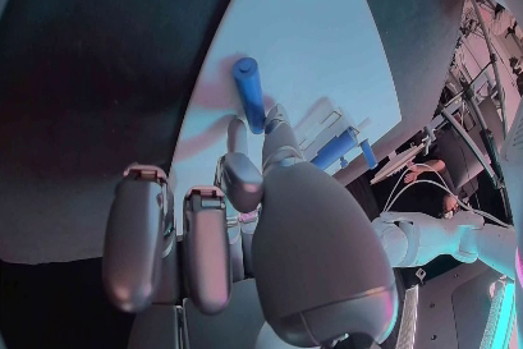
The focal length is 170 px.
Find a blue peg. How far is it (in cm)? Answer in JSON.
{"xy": [248, 88], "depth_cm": 9.6}
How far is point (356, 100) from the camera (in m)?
0.17
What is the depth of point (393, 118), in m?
0.28
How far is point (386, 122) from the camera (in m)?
0.28
